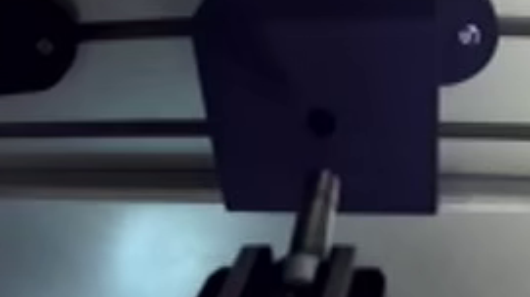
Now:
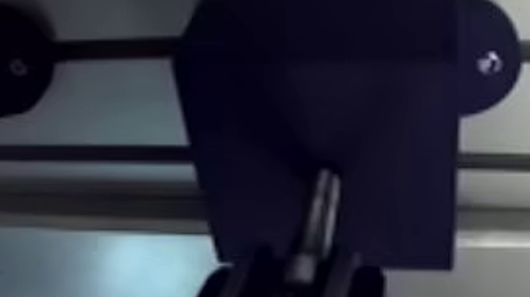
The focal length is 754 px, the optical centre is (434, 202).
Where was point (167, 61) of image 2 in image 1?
[186, 41]
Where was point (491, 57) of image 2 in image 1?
[472, 30]
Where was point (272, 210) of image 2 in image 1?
[275, 159]
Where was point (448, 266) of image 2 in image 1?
[433, 212]
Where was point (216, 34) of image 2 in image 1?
[227, 2]
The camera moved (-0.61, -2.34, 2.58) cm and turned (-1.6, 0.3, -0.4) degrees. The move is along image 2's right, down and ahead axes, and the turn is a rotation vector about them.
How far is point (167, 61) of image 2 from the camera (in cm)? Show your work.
Match in image 1: (186, 41)
Lens distortion: too large to triangulate
Estimated depth ≈ 26.3 cm
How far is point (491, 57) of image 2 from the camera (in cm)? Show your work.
Match in image 1: (472, 30)
Lens distortion: small
Corrected for the turn = (472, 30) rotated by (1.6, -0.3, 0.4) degrees = (470, 8)
Shift in y = 8 - 57 = -49 px
Pixels from centre = 8 - 202 = -194 px
Depth = (focal length × move down - pixels from centre × move ahead) / shift = (754 × (-2.34) - (-194) × 2.58) / (-49) = (-1764.36 - (-500.52)) / (-49) = -1263.84 / (-49) = 25.8 cm
